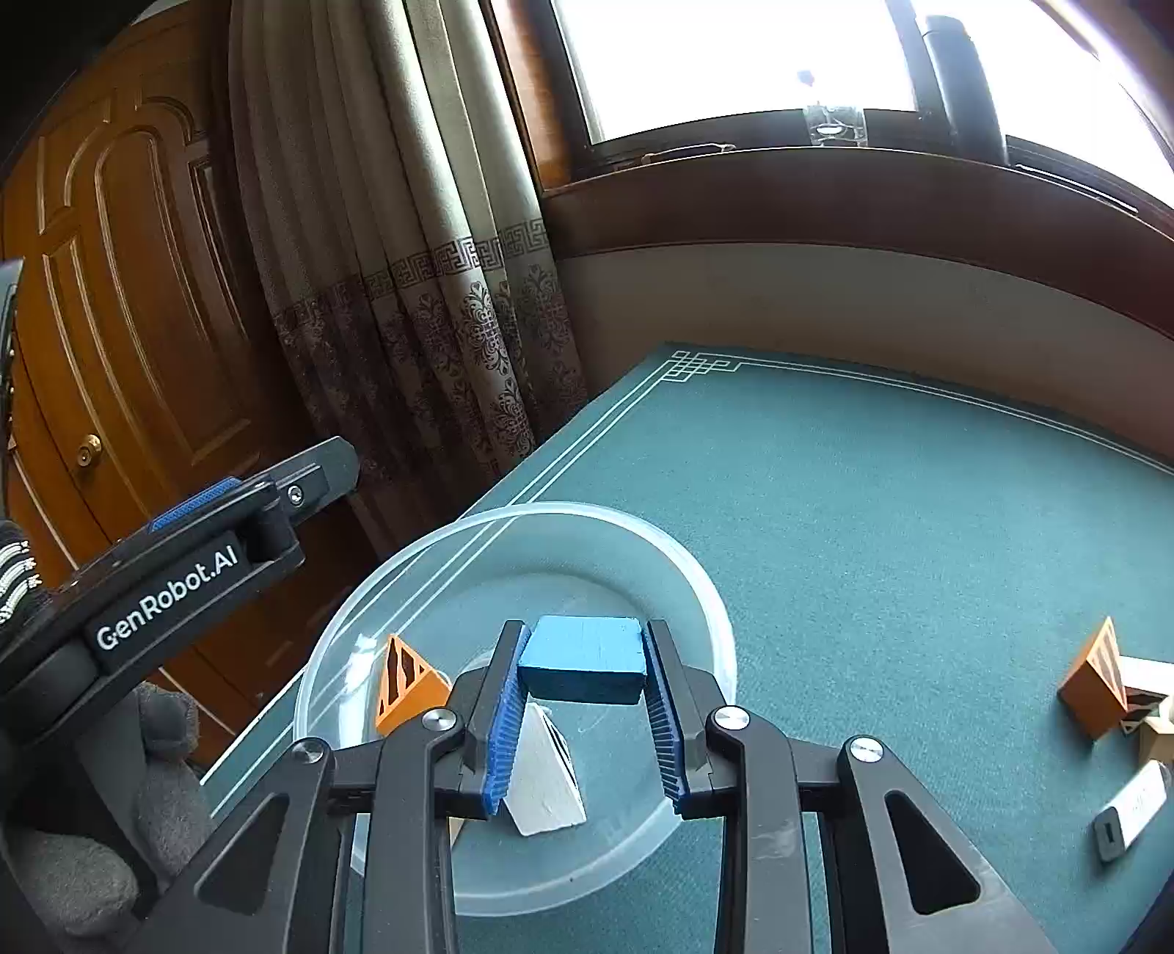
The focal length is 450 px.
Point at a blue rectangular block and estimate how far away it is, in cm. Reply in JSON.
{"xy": [584, 661], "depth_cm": 10.4}
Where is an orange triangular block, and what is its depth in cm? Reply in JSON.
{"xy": [408, 683], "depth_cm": 19.4}
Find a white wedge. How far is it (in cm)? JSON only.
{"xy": [547, 771], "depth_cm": 15.8}
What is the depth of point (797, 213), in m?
0.368
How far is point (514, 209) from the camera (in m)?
0.535
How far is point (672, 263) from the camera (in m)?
0.509
